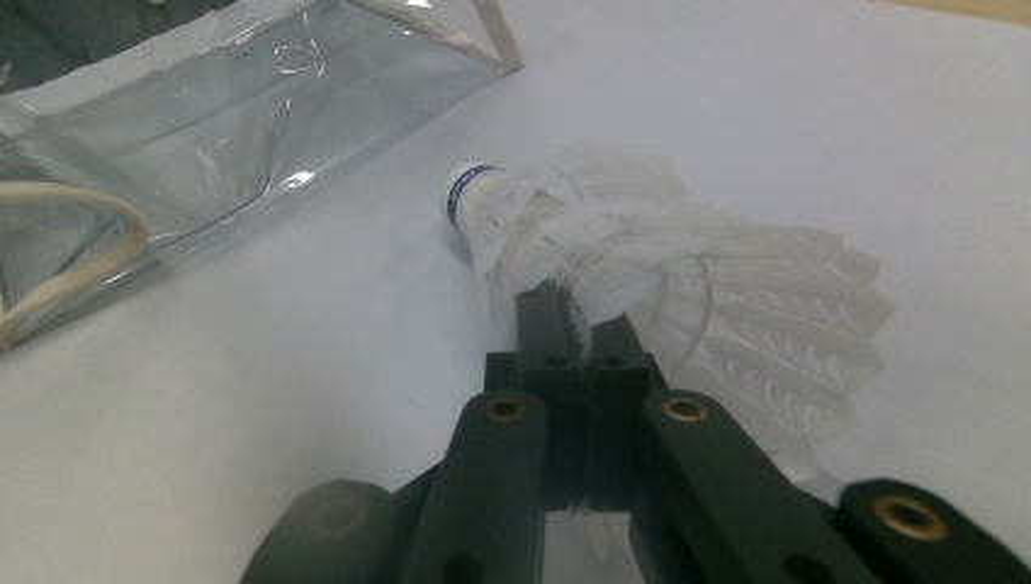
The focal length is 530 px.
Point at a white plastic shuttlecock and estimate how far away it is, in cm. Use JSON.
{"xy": [750, 300], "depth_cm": 13.9}
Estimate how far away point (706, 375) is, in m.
0.127
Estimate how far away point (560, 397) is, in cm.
7.9
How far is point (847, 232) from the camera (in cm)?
16.2
